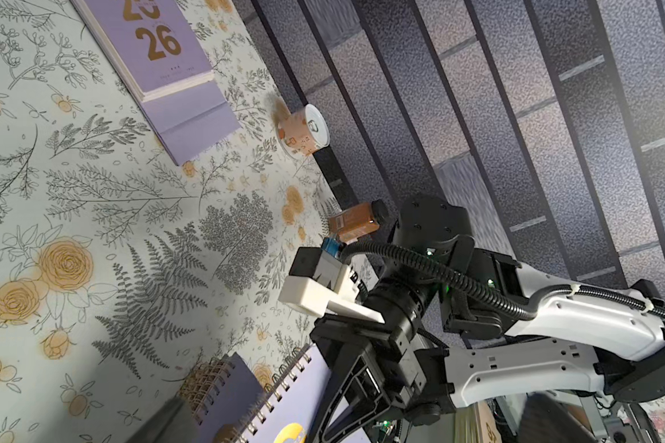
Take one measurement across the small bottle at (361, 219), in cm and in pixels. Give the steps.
Physical size ≈ 11.5 cm
Opposite edges: (329, 235), (387, 208)
Size in pixels = √((387 − 329)² + (235 − 208)²) = 64 px
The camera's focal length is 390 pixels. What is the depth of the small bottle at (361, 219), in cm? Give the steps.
Distance = focal length × physical size ÷ size in pixels = 390 × 11.5 ÷ 64 = 70.1 cm
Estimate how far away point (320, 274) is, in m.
0.301
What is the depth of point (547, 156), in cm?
72.4
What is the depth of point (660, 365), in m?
0.434
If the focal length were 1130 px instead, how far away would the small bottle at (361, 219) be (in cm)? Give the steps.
Distance = focal length × physical size ÷ size in pixels = 1130 × 11.5 ÷ 64 = 203.0 cm
